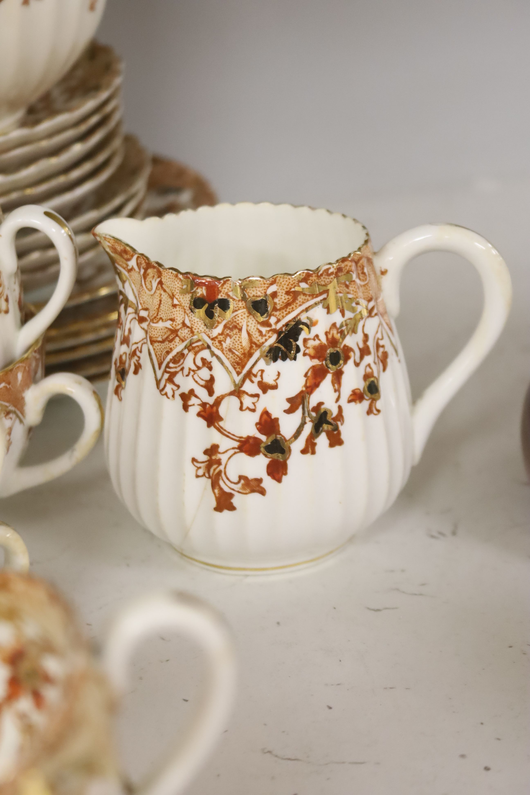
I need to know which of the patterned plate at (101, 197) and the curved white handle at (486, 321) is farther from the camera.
The patterned plate is further away.
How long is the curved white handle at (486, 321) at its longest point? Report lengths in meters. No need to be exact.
Approximately 0.06 m.
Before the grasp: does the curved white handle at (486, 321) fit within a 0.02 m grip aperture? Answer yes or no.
no
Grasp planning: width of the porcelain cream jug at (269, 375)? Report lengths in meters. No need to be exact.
Somewhere near 0.10 m.
